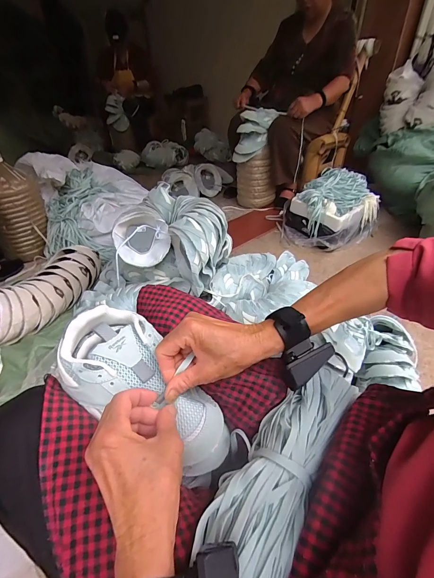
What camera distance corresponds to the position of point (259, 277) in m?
0.963

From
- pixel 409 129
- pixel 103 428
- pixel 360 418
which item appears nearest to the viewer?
pixel 103 428

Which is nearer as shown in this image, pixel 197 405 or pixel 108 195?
pixel 197 405

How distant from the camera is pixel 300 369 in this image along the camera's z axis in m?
0.339

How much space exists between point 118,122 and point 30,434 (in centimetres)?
250.6

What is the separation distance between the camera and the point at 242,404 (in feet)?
1.232

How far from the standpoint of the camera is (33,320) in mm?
840

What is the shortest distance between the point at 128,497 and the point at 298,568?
0.140 m

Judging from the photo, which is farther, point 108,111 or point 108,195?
point 108,111

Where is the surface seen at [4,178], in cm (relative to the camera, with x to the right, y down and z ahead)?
(-76.5, -39.7, 106.2)

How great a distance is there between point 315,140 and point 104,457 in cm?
158.8

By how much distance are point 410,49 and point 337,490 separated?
6.762ft

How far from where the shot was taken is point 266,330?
0.339 meters

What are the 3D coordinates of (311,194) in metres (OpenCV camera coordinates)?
(0.402, -0.402, 1.258)

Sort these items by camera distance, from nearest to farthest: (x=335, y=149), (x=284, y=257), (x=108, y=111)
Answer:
(x=284, y=257), (x=335, y=149), (x=108, y=111)

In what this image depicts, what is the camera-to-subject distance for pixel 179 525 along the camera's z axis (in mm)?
278

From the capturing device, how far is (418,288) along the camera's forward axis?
31.6 centimetres

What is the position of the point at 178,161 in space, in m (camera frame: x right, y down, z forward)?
(-0.288, -0.953, 2.207)

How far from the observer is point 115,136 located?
237.7 cm

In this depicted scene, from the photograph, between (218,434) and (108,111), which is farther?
(108,111)

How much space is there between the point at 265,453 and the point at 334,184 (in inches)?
51.11

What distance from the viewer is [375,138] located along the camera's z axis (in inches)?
60.91

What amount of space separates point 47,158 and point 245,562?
154.6 centimetres
